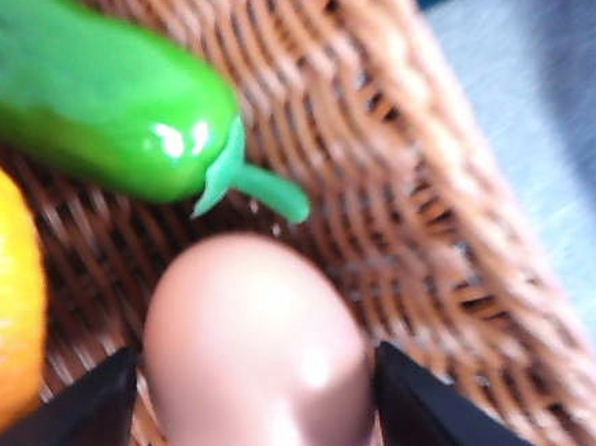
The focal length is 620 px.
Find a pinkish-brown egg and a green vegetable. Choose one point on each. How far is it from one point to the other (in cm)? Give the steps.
Pinkish-brown egg: pixel (261, 372), depth ≈ 10.5 cm
Green vegetable: pixel (74, 85), depth ≈ 11.0 cm
Gap in the image plane ≈ 6.0 cm
Depth gap = 11.0 - 10.5 = 0.5 cm
Distance = √(gap in the image plane² + depth gap²) = √(6.0² + 0.5²) = 6.0 cm
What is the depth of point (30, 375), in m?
0.097
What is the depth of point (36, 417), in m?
0.094
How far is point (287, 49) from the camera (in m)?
0.122
